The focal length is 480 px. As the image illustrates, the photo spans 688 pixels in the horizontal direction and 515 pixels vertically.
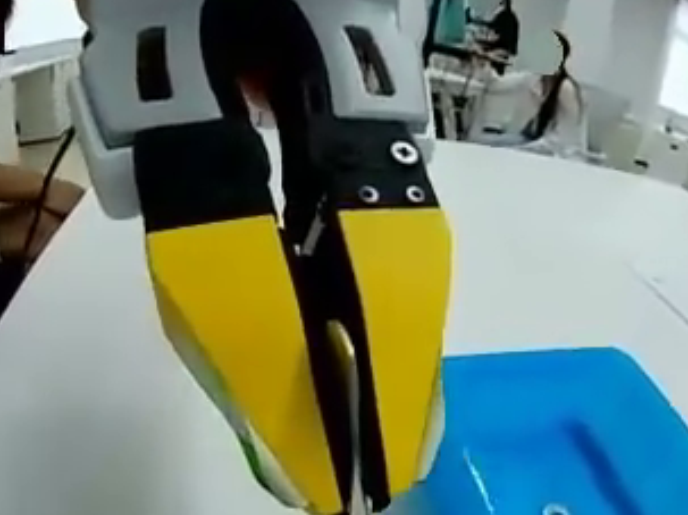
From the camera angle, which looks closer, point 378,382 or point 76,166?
point 378,382

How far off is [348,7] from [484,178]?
584 millimetres

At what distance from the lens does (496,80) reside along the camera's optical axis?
7.110 ft

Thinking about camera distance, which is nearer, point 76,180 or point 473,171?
point 473,171

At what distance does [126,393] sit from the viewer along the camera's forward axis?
0.229 m

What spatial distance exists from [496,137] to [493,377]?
219.9cm

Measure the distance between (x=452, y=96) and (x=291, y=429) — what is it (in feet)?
7.824

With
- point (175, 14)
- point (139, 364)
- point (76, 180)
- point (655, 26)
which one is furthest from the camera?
point (655, 26)

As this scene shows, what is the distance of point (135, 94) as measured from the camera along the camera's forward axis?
0.264 ft

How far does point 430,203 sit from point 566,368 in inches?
6.76

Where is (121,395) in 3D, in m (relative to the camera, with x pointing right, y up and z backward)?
(-0.118, -0.069, -0.226)

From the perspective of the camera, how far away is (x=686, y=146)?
2.490 metres

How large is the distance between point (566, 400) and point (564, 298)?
16.4 cm

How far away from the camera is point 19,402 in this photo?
0.687 ft

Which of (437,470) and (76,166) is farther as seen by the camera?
(76,166)

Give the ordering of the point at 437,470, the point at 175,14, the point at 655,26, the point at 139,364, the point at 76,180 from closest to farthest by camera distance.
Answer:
1. the point at 175,14
2. the point at 437,470
3. the point at 139,364
4. the point at 76,180
5. the point at 655,26

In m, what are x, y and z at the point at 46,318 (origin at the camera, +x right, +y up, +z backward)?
(-0.200, -0.033, -0.277)

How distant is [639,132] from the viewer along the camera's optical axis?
330.1 cm

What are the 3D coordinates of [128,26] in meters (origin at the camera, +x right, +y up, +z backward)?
(-0.046, 0.052, -0.088)

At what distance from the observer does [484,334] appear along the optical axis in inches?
12.24

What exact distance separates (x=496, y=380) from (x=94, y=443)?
0.193 m

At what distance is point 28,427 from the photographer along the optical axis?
0.642 feet

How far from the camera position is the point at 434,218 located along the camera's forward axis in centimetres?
8.5
